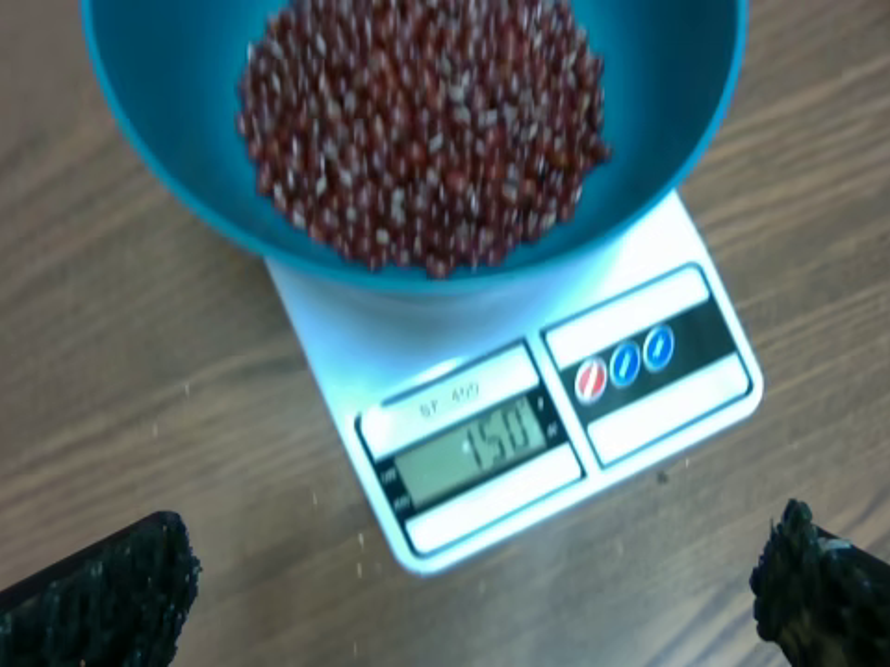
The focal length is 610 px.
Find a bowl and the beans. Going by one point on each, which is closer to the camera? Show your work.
Bowl: pixel (171, 128), depth ≈ 16.2 cm
Beans: pixel (421, 128), depth ≈ 18.8 cm
Compare the depths: 16.2 < 18.8
Answer: bowl
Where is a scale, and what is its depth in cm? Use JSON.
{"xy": [646, 401], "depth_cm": 22.4}
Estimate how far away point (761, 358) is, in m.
0.25
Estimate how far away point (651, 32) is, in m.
0.19
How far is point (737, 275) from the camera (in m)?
0.25
